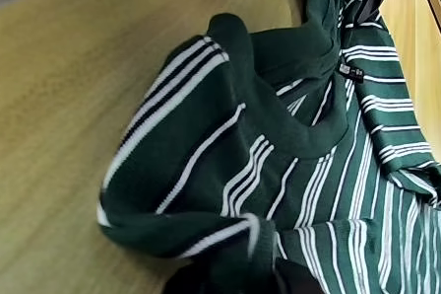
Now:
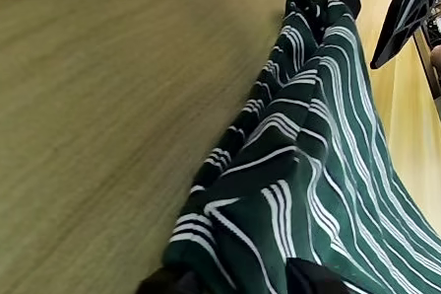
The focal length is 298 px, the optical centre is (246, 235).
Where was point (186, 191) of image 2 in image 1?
moved
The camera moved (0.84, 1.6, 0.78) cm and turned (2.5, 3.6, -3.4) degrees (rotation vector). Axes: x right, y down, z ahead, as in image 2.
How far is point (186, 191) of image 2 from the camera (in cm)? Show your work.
In image 1: it moved, so can't triangulate
Estimated depth ≈ 10.4 cm
